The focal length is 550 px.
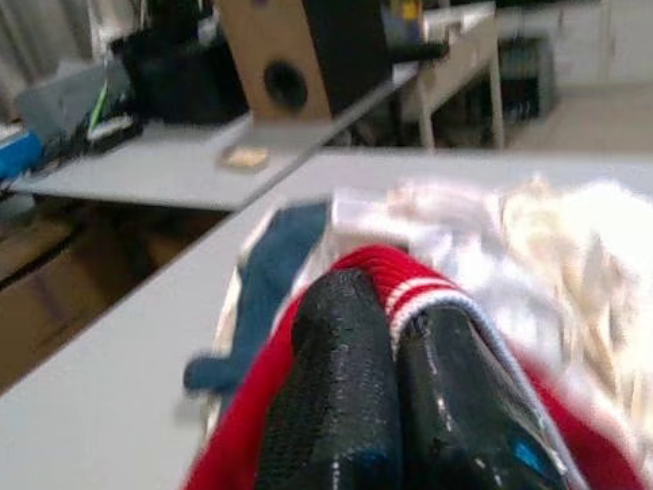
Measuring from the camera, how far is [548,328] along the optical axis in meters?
0.38

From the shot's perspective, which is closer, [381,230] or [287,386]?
[287,386]

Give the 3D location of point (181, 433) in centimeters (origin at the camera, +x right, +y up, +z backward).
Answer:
(-13.0, -17.0, -49.1)

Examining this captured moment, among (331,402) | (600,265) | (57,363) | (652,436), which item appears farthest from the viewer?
(57,363)

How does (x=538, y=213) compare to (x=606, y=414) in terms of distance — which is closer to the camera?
(x=606, y=414)

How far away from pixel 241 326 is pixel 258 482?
46.3 cm

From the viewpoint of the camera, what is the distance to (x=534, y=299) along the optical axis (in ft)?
1.27

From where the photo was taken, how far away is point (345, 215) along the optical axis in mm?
405

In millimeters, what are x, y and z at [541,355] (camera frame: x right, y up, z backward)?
(143, -74, -361)

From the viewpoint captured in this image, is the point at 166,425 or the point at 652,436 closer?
the point at 652,436

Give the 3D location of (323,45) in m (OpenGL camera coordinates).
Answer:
(-0.004, 0.383, -1.058)

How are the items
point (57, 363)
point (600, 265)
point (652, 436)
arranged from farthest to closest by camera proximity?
point (57, 363), point (600, 265), point (652, 436)

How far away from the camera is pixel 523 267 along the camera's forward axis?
424 mm

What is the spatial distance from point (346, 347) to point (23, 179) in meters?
1.47

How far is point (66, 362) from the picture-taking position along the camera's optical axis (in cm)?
63.4

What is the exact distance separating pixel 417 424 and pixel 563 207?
479 millimetres

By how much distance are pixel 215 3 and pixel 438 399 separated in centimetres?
120.3

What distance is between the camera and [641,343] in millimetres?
406

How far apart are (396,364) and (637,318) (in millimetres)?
430

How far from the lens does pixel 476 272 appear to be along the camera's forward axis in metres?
0.38

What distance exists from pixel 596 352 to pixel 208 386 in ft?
0.98

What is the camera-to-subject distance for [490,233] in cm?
41.8

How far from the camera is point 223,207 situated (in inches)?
35.56
